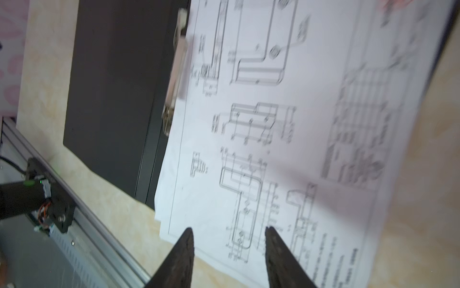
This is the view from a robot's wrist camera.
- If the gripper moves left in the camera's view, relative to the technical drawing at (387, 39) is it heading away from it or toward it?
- Away from it.
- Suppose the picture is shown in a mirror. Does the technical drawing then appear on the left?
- Yes.
